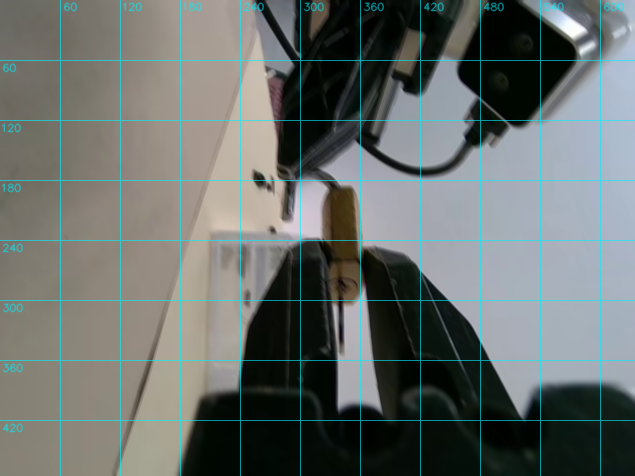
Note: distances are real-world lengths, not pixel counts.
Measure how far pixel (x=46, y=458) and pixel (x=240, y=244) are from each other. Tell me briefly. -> ~10.4 in
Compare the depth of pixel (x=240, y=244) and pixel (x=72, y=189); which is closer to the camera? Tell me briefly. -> That's pixel (x=72, y=189).
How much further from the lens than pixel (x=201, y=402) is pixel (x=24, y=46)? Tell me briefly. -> About 4.1 in.
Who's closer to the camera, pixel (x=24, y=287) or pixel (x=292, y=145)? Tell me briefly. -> It's pixel (x=292, y=145).
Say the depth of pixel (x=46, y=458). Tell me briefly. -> 7.4 in, roughly.
